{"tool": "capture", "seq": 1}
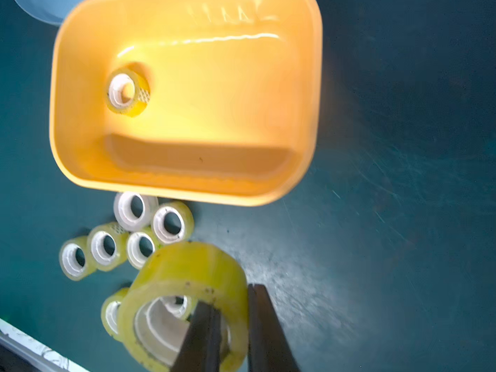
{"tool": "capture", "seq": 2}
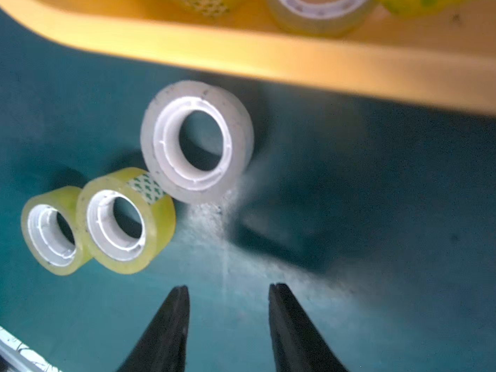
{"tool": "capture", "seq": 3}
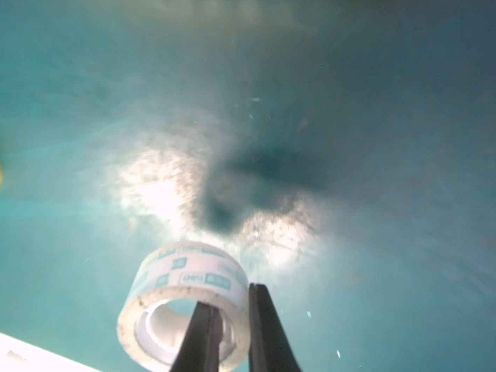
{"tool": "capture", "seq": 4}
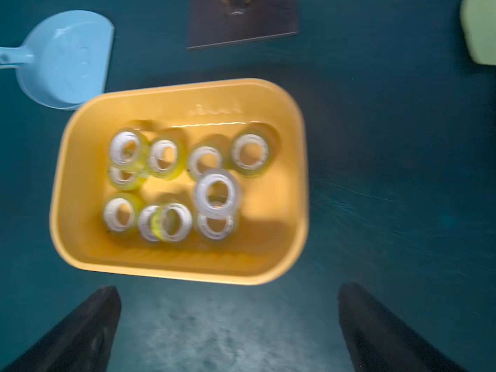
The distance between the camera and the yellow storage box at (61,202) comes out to 22.5 cm.
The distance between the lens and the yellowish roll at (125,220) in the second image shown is 13.0 cm.
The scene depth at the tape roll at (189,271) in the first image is 7.9 cm.
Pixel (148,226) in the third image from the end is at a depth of 10.6 cm.
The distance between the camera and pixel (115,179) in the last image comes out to 26.8 cm.
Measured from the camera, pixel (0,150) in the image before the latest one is 12.3 cm away.
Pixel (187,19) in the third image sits 10.4 cm from the camera.
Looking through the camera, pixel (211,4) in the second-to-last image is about 10.2 cm away.
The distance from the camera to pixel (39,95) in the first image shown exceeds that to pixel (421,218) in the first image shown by 6.7 cm.
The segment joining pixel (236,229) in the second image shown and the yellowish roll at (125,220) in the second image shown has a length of 6.6 cm.
